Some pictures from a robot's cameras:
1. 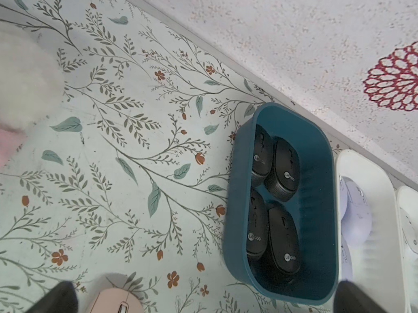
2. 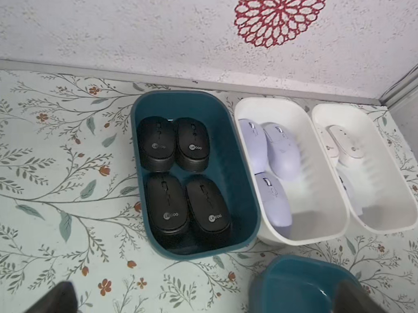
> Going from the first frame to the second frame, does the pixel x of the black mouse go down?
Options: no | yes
yes
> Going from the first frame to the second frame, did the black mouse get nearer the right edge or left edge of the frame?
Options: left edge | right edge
left edge
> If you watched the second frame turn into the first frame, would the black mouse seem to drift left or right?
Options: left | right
right
